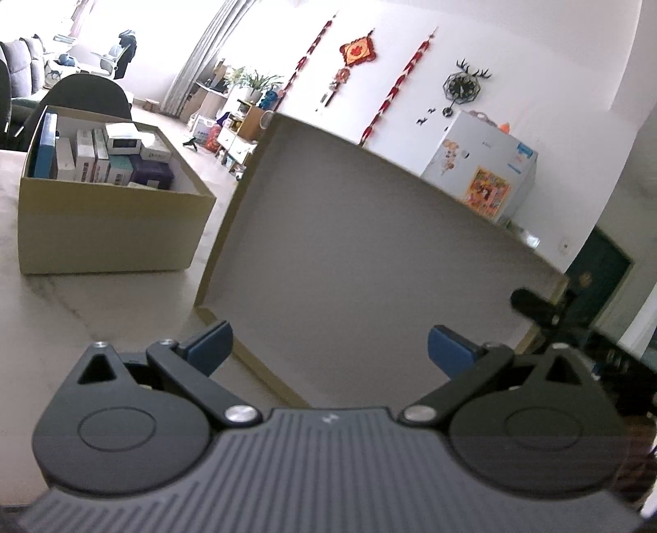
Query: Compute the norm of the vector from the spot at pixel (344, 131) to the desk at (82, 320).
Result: Estimated: 2.63 m.
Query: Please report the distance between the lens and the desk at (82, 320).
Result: Approximately 0.22 m.
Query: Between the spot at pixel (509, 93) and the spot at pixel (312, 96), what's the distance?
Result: Around 1.96 m.
